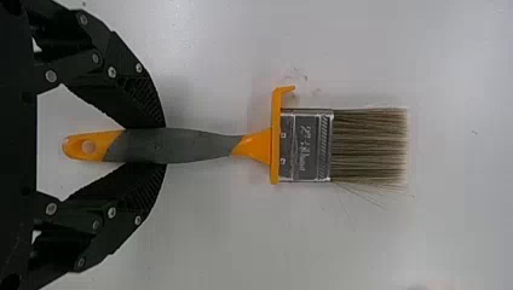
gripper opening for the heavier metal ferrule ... 32 millimetres
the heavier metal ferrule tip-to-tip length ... 47 millimetres
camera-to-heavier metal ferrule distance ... 170 millimetres
